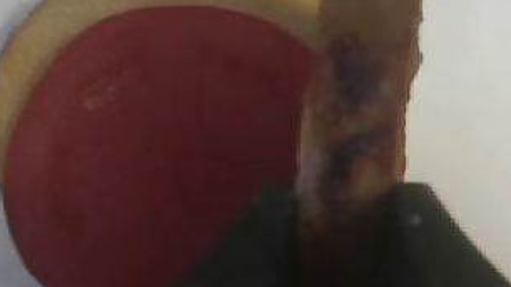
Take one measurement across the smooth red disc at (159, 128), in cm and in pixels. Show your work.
Real span ~ 7.7 cm
Edge pixels: (20, 251), (276, 27)
Span in pixels = sqrt((276 - 20)**2 + (251 - 27)**2) = 340 px
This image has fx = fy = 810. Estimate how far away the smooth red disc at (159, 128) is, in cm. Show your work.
Distance = focal length * real span / span in pixels = 810 * 7.7 / 340 = 18.3 cm
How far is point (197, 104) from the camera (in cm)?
18.8
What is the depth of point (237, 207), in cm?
19.1
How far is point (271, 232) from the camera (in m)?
0.100
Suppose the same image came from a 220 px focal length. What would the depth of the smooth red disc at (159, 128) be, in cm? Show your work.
Distance = focal length * real span / span in pixels = 220 * 7.7 / 340 = 5.0 cm
